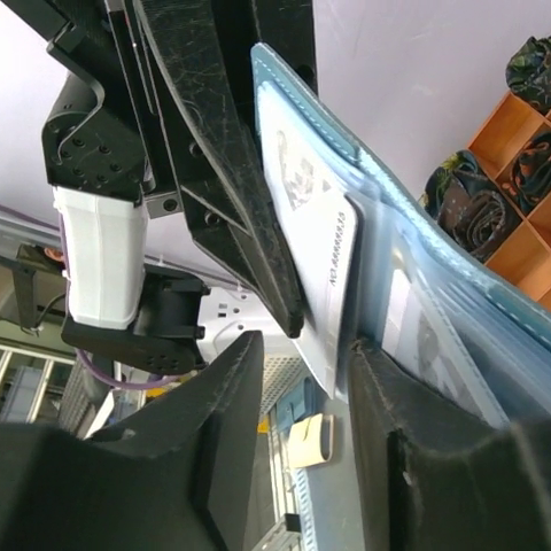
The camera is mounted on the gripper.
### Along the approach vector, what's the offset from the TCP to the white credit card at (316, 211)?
1.2 centimeters

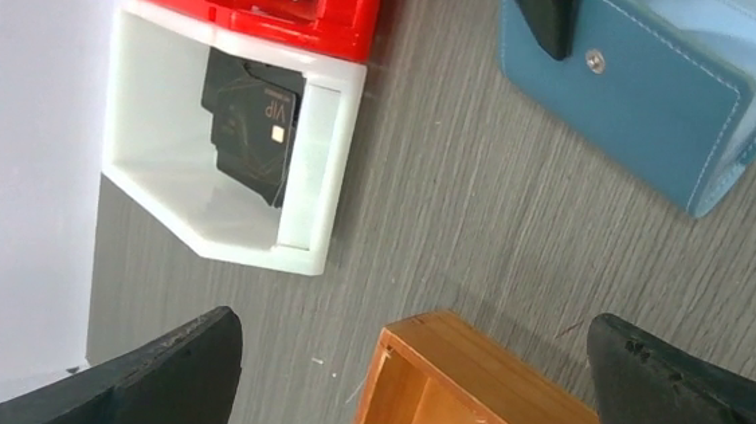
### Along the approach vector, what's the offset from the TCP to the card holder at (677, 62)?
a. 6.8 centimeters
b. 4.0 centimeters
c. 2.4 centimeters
a

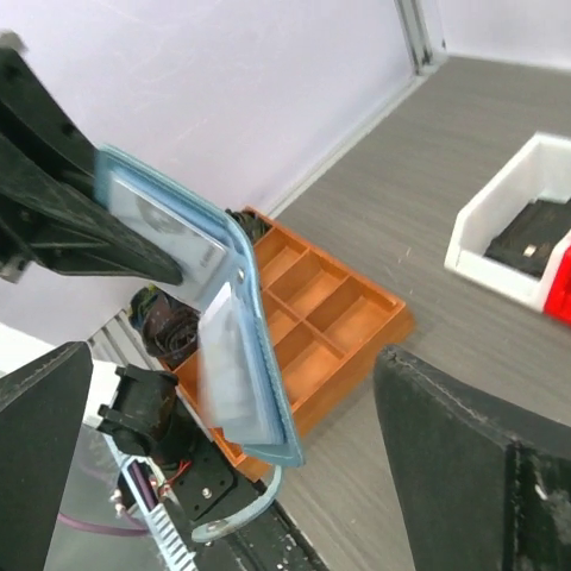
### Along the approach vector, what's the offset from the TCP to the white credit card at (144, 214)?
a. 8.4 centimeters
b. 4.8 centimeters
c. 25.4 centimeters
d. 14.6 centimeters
a

